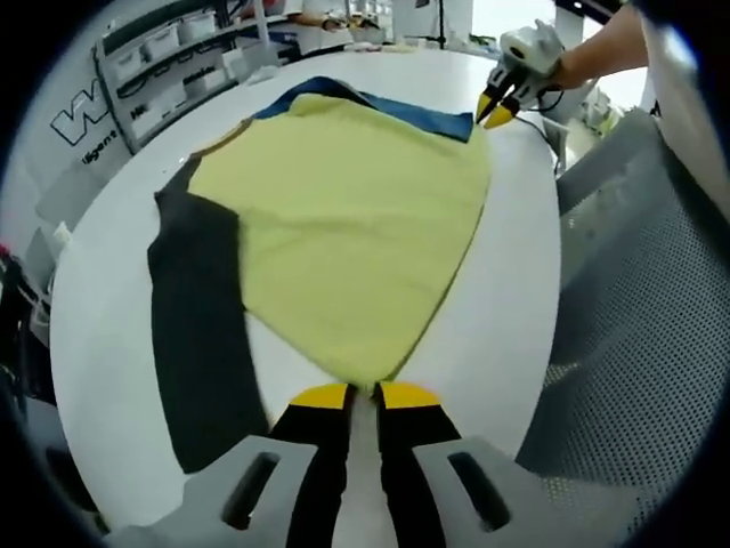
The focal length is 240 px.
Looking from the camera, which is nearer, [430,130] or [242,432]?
[242,432]

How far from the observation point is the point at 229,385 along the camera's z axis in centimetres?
12.3

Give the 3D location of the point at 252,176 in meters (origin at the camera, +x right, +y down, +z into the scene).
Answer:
(-0.130, -0.108, 0.232)

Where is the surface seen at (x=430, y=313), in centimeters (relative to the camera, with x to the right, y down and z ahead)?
(3.7, 2.4, 14.4)

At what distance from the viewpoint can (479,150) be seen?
24.4 centimetres

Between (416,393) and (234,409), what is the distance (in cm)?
11.0

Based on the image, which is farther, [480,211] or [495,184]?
[495,184]

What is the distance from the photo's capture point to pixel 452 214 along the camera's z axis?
18.7cm

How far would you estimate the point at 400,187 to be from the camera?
20.6 centimetres

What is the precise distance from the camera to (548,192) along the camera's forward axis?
208mm

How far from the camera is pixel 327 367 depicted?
13.0 cm

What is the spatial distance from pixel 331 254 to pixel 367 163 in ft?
0.381

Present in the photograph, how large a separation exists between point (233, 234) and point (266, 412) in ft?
0.461

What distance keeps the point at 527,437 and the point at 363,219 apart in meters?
0.196

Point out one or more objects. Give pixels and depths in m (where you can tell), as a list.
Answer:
- white round table (502, 331): 0.136 m
- grey mesh chair (639, 320)

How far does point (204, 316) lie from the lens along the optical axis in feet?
0.482

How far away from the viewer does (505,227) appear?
0.180m

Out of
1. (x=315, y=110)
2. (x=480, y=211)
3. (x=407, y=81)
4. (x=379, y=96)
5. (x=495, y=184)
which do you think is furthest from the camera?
(x=407, y=81)
